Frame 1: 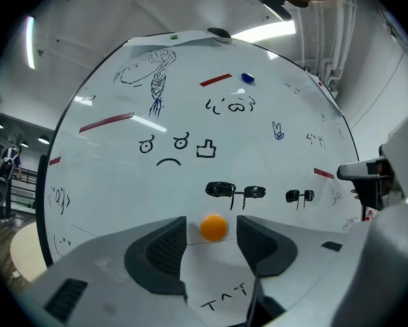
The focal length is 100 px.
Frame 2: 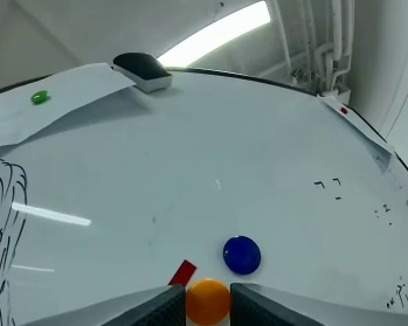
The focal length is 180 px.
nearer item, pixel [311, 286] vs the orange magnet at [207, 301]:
the orange magnet at [207, 301]
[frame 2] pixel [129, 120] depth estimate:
213 millimetres
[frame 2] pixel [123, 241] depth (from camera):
111 millimetres
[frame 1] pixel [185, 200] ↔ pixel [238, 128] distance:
122 millimetres
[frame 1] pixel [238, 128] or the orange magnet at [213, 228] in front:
the orange magnet at [213, 228]
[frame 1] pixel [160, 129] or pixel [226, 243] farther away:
pixel [160, 129]
